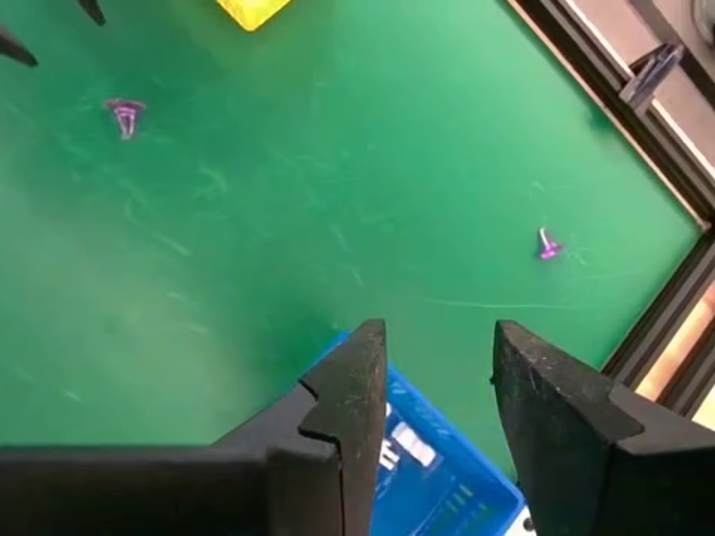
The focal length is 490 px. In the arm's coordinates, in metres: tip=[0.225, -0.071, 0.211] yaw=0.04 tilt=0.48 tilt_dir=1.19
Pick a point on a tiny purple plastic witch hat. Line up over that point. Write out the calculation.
Tiny purple plastic witch hat: pixel (125, 109)
Going straight down, the gripper lands at: (354, 318)
Error right in the image ≈ -0.144 m
Error up in the image ≈ 0.129 m
Image right, in the arm's axes = (cos(yaw), sin(yaw)) = (cos(0.04), sin(0.04)) = (0.999, 0.040)
Image up, in the arm's axes = (-sin(yaw), cos(yaw)) = (-0.040, 0.999)
Move = error right × image right + error up × image up = -0.144 × (0.999, 0.040) + 0.129 × (-0.040, 0.999) = (-0.149, 0.123) m
New position = tip + move = (0.225, -0.071) + (-0.149, 0.123) = (0.076, 0.052) m
Distance to move = √((-0.149)² + 0.123²) = 0.193 m
Lined up to begin with (within 0.02 m)? 0.193 ≥ 0.02, so no
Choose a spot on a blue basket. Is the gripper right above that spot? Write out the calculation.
Blue basket: pixel (446, 493)
Going straight down, the gripper lands at: (354, 318)
Error right in the image ≈ 0.062 m
Error up in the image ≈ -0.118 m
Image right, in the arm's axes = (cos(yaw), sin(yaw)) = (cos(0.04), sin(0.04)) = (0.999, 0.040)
Image up, in the arm's axes = (-sin(yaw), cos(yaw)) = (-0.040, 0.999)
Move = error right × image right + error up × image up = 0.062 × (0.999, 0.040) + (-0.118) × (-0.040, 0.999) = (0.067, -0.115) m
New position = tip + move = (0.225, -0.071) + (0.067, -0.115) = (0.292, -0.186) m
Distance to move = √(0.067² + (-0.115)²) = 0.133 m
Lined up (within 0.02 m)? 0.133 ≥ 0.02, so no
